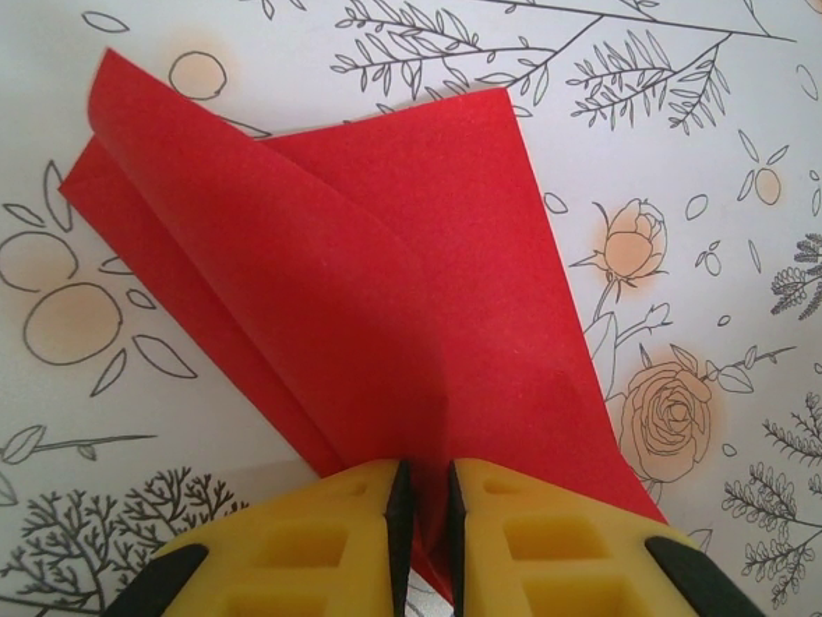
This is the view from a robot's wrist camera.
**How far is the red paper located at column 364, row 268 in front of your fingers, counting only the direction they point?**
Approx. 0.4 inches.

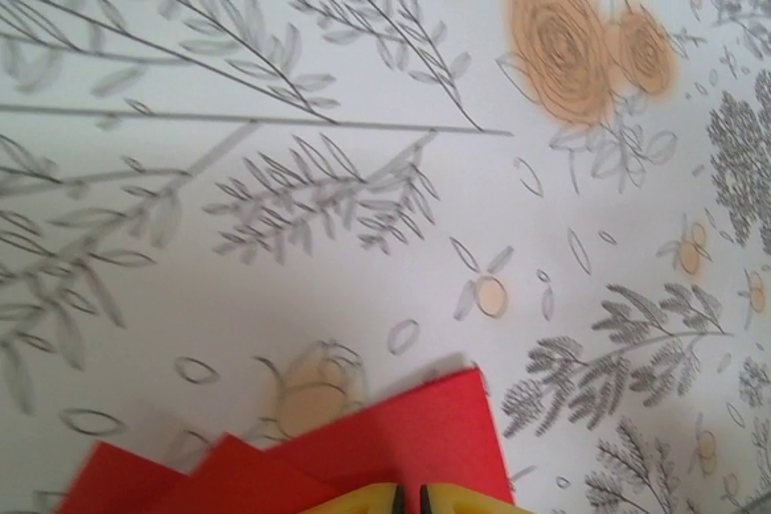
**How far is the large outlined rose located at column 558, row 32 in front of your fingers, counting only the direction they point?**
Approx. 3.6 inches.

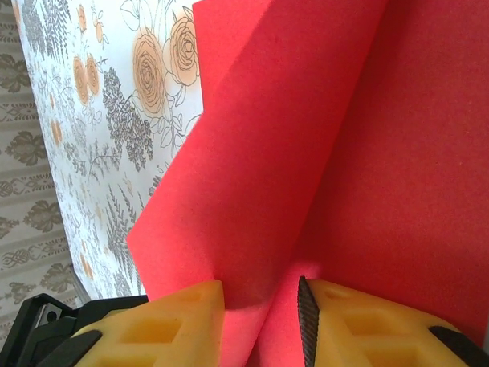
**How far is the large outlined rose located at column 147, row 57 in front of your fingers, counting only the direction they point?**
Approx. 3.8 inches.

